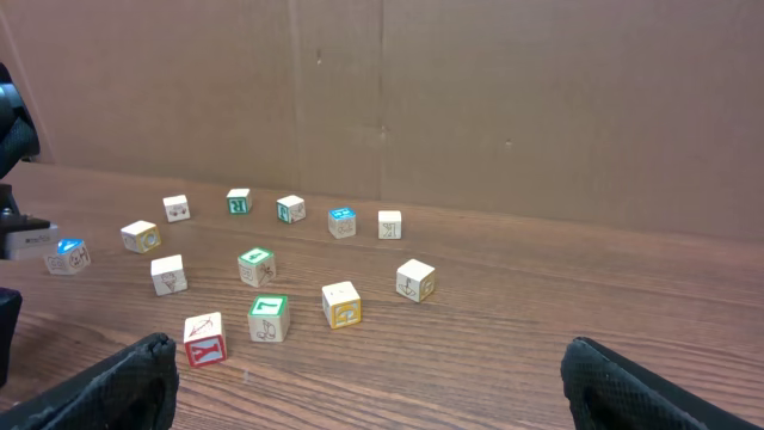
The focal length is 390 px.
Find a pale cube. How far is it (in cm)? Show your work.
Pixel: (269, 311)
Endpoints: (269, 295), (269, 341)
Size in pixels = 341 − 295 = 46 px
Real size ≈ 4.1 cm
Depth = focal length × real size ÷ size in pixels = 390 × 4.1 ÷ 46 = 34.8 cm
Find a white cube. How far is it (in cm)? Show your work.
Pixel: (414, 282)
Endpoints: (398, 271), (433, 289)
Size in pixels = √((433 − 398)² + (289 − 271)²) = 39 px
Real size ≈ 4.2 cm
Depth = focal length × real size ÷ size in pixels = 390 × 4.2 ÷ 39 = 42.0 cm
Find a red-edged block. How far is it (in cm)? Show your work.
Pixel: (205, 351)
Endpoints: (200, 315), (209, 363)
Size in pixels = √((209 − 200)² + (363 − 315)²) = 49 px
Real size ≈ 4.1 cm
Depth = focal length × real size ÷ size in pixels = 390 × 4.1 ÷ 49 = 32.6 cm
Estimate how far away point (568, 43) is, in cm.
48.7
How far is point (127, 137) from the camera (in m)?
0.768
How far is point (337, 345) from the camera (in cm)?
34.9
